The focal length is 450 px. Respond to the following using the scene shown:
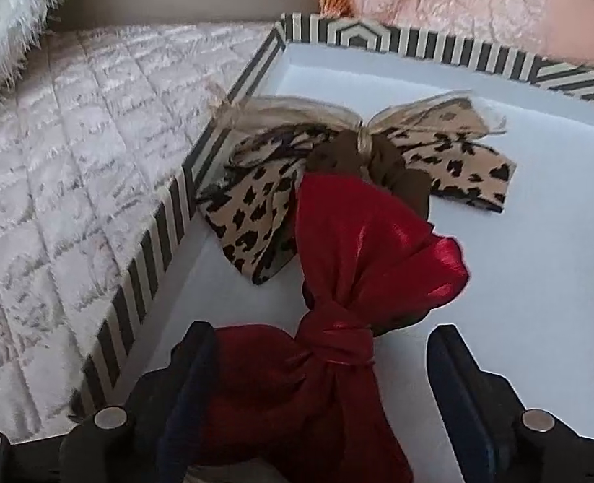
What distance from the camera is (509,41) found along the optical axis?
0.259 metres

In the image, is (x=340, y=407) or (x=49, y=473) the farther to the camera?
(x=340, y=407)

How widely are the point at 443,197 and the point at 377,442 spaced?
0.388ft

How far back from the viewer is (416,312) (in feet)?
0.428

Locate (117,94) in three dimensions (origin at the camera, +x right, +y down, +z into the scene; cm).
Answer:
(-11.9, -9.5, 26.4)

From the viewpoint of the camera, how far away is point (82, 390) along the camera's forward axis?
0.380 feet

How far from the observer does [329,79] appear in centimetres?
24.2

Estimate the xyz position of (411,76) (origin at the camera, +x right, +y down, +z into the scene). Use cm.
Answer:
(6.5, -9.4, 23.6)

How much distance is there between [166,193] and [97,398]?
7.5 centimetres

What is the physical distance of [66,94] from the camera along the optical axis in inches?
10.58

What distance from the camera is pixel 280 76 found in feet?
0.787

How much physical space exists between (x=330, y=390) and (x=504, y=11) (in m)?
0.273

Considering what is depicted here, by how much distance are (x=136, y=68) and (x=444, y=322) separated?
261 millimetres

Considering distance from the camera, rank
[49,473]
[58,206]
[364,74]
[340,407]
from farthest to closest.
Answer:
1. [364,74]
2. [58,206]
3. [340,407]
4. [49,473]

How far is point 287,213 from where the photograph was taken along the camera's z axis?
0.575ft

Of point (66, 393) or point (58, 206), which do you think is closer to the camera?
point (66, 393)

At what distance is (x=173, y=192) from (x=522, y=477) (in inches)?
5.51

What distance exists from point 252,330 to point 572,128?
0.696 ft

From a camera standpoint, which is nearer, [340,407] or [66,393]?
[340,407]

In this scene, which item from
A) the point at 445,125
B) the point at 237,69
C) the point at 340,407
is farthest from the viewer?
the point at 237,69

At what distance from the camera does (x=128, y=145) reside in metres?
0.234

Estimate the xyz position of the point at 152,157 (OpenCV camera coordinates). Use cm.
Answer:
(-7.8, -4.5, 22.8)

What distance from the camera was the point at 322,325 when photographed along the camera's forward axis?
128 mm
